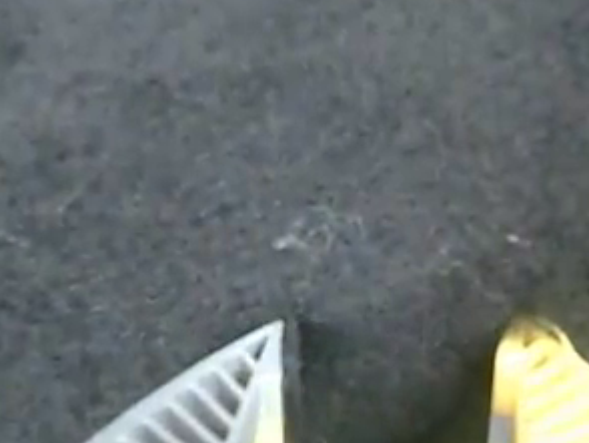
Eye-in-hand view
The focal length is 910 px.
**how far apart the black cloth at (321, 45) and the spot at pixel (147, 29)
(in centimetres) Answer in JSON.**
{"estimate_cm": 1.9}

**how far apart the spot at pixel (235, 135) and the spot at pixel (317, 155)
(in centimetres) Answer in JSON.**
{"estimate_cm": 1.0}

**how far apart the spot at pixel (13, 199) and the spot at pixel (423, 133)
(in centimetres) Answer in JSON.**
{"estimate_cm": 4.9}

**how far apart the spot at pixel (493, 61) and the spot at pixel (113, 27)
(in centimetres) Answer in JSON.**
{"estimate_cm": 4.2}

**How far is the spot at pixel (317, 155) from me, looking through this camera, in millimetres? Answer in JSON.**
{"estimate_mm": 105}

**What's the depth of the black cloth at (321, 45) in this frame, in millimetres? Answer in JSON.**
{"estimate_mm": 100}

